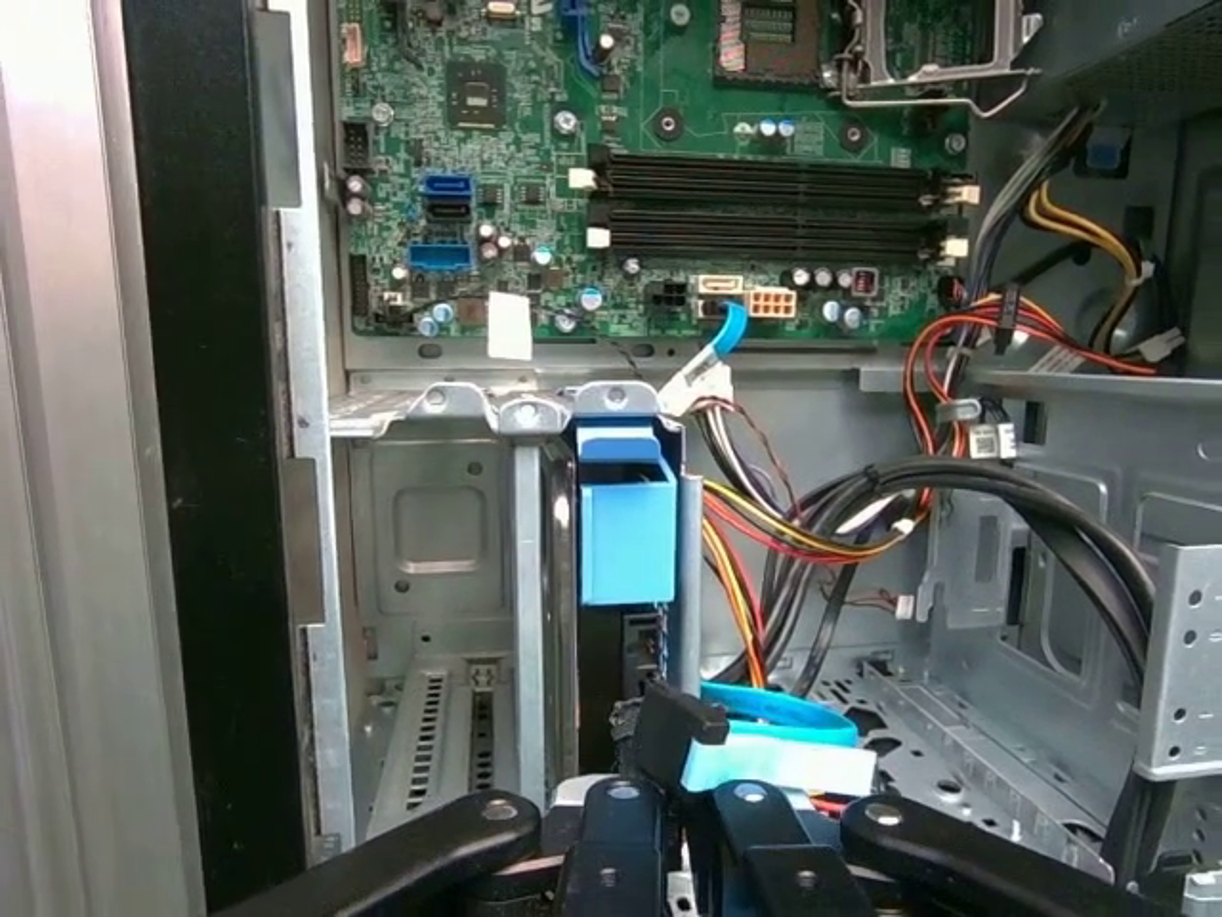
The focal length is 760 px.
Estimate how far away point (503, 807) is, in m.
0.11
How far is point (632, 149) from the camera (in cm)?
28.7
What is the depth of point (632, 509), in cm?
16.2
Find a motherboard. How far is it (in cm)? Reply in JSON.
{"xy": [625, 163], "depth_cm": 28.1}
